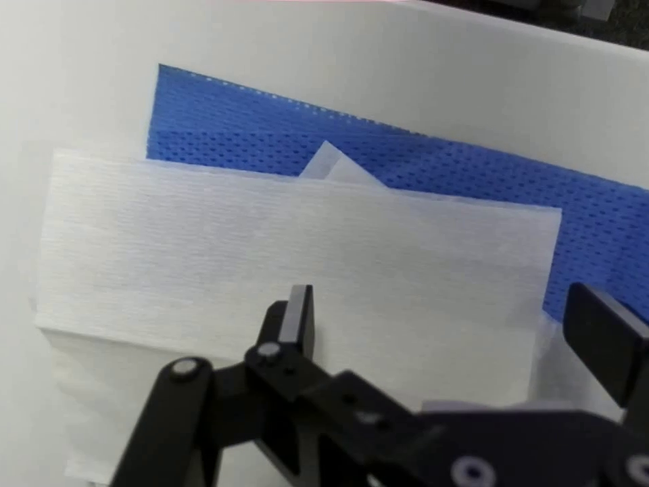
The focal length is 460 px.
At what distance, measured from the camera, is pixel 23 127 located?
8.29 inches

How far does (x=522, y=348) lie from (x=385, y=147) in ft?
0.296

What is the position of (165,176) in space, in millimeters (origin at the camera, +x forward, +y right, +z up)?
(186, -63, 26)

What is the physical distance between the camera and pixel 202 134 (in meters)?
0.192

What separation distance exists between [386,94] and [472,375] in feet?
0.366

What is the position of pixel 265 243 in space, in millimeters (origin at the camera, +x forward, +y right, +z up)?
(183, -23, 0)

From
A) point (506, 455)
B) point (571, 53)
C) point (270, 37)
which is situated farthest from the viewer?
point (270, 37)

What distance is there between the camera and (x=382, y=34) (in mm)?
169

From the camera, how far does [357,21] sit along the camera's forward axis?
6.69 inches

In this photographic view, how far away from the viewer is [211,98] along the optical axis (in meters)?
0.188

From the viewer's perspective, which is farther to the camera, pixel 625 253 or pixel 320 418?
pixel 625 253

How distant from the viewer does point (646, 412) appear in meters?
0.082

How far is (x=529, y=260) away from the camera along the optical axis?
0.525 feet

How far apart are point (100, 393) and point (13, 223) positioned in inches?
3.49

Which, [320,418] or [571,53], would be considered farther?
[571,53]

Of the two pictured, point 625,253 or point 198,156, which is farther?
point 198,156

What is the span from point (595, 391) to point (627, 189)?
0.243ft

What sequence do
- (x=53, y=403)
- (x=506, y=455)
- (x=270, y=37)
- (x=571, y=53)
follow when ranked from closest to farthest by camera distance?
1. (x=506, y=455)
2. (x=571, y=53)
3. (x=270, y=37)
4. (x=53, y=403)

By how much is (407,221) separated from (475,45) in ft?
0.220

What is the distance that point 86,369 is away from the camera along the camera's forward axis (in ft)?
0.689

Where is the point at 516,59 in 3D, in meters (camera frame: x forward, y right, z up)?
(0.160, 0.068, 0.065)

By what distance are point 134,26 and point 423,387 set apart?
0.185m

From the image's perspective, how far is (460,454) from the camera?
73 mm
